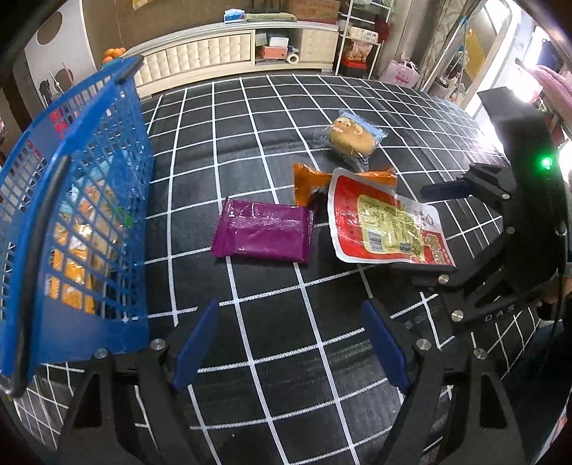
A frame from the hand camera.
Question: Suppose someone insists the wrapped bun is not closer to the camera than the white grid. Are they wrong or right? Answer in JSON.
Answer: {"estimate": "right"}

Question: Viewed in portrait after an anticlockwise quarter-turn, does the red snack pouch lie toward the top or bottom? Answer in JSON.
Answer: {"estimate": "top"}

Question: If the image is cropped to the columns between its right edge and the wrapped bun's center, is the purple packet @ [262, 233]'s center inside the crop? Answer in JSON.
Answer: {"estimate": "no"}

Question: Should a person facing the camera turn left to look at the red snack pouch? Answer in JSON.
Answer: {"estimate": "yes"}

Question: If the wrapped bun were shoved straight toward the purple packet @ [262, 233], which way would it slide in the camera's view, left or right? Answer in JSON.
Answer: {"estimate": "left"}

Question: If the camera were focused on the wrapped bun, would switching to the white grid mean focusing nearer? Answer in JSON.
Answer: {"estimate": "yes"}

